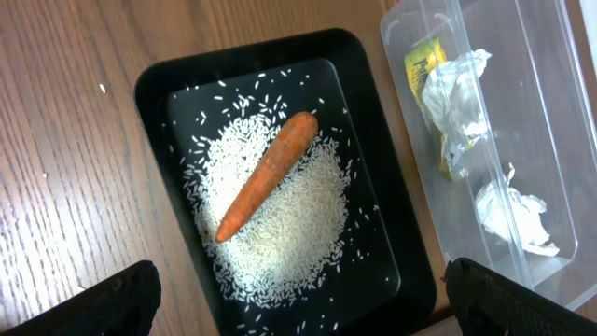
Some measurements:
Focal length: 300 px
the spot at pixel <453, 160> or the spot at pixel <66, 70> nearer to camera The spot at pixel <66, 70>.
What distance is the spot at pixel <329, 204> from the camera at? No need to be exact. Roughly 29 centimetres.
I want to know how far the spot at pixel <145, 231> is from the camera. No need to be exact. Roughly 24 centimetres.
